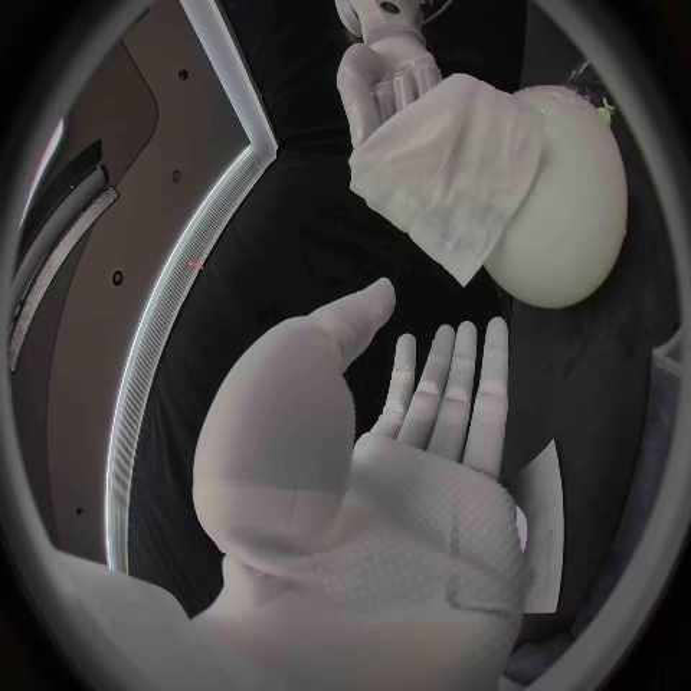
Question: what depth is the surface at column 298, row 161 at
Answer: 1207 millimetres

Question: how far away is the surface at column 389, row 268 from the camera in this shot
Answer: 719 millimetres

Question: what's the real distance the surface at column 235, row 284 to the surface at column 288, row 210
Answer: 453 millimetres

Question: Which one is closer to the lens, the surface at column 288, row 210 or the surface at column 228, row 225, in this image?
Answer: The surface at column 288, row 210

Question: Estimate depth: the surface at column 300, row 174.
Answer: 1125 millimetres

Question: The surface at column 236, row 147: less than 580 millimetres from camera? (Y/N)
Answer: N

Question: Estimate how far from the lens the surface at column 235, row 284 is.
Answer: 921 millimetres

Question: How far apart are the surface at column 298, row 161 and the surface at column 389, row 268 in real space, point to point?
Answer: 1134 millimetres

